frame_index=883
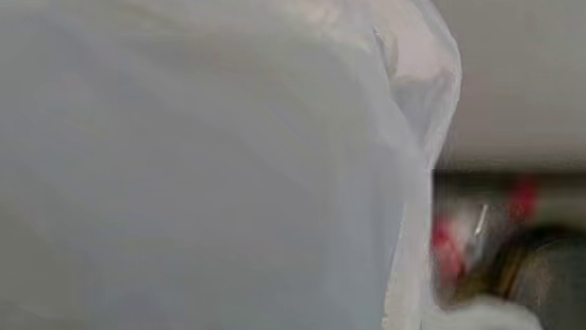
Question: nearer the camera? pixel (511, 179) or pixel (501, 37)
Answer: Pixel (501, 37)

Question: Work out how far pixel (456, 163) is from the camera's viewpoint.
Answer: Roughly 0.814 m

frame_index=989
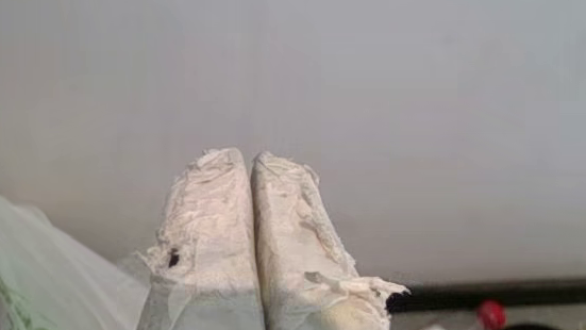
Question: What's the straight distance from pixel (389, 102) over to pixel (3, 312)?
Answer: Roughly 0.396 m

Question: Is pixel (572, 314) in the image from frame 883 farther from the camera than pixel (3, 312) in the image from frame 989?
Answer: Yes

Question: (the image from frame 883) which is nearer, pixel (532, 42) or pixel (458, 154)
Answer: Pixel (532, 42)

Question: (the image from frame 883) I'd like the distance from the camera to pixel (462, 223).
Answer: Roughly 0.790 m

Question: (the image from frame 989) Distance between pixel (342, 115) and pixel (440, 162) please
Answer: Roughly 0.130 m

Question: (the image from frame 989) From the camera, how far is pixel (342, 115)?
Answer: Roughly 0.658 m

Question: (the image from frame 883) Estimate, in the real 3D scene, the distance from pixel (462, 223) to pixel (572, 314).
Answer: Roughly 0.144 m

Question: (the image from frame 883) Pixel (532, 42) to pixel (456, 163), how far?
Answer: Roughly 0.210 m

